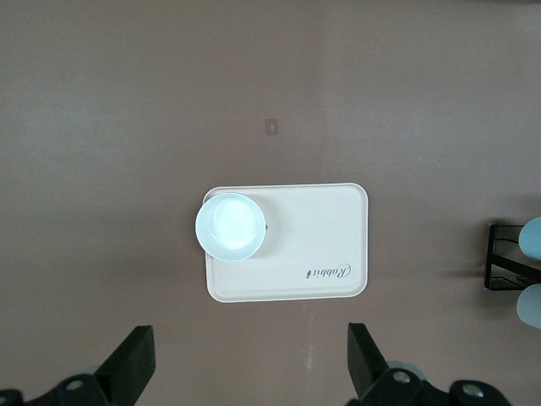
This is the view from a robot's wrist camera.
Quick one: depth of the cream tray at pixel (329, 237), in mm? Just the number. Answer: 623
Say the depth of the surface at (243, 272). [mm] Just the number. Answer: 624
Distance between the surface at (27, 191) and the cream tray at pixel (329, 237) please
[mm] Just the number. Answer: 561
Checking: how far is the surface at (523, 167) from the surface at (74, 63), in mm? Just the number. Answer: 851
What's the distance from my viewpoint to the surface at (74, 63), in mm? Just the number. Answer: 569
